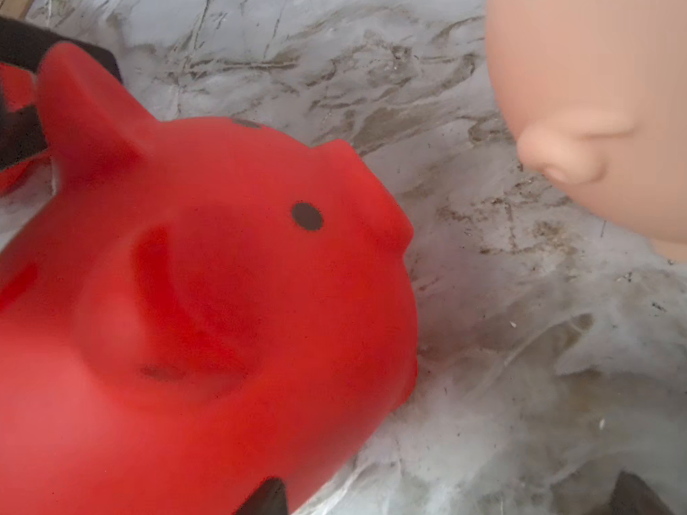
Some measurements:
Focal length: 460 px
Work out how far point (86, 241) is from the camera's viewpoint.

10.8 cm.

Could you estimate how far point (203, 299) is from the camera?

10.0 cm.

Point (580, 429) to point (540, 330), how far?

3.1 cm.

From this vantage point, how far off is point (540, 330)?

14.6 cm.

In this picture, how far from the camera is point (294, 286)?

11.1 cm.

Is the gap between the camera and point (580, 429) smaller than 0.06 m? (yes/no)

No.

